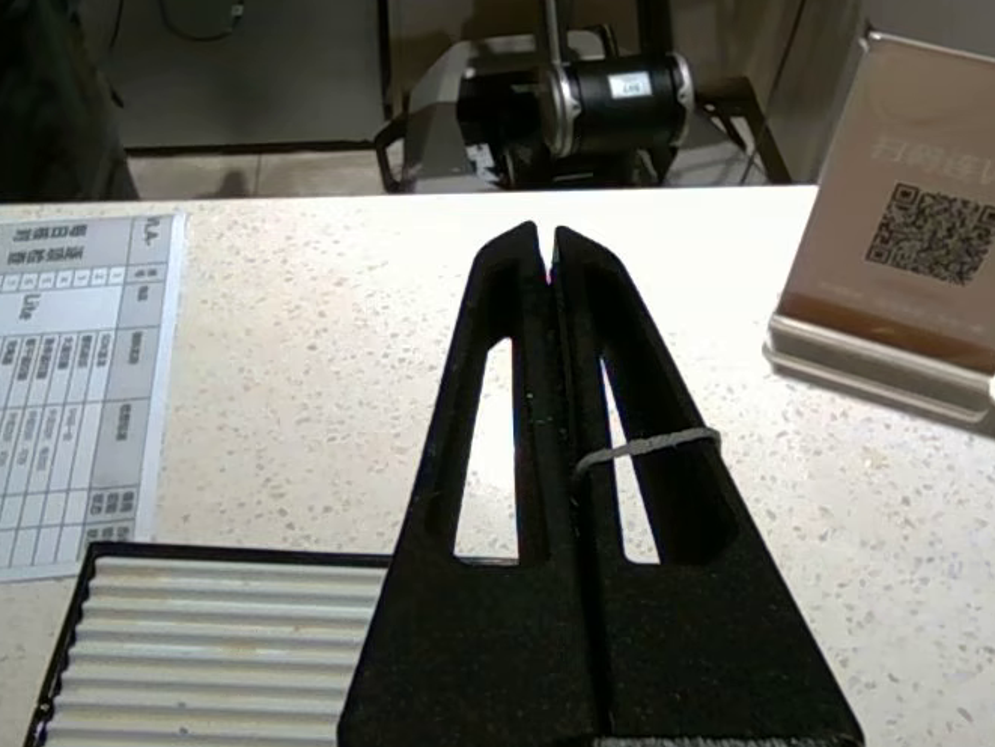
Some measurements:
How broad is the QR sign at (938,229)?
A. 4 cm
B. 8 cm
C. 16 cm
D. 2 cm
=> A
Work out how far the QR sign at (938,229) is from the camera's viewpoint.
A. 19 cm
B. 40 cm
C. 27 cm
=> B
